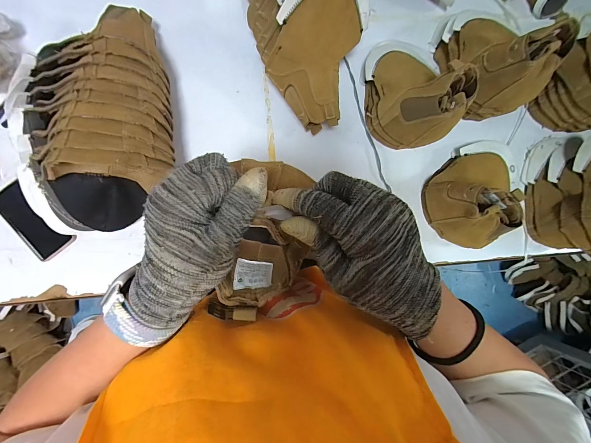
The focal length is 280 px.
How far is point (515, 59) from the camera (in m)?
0.49
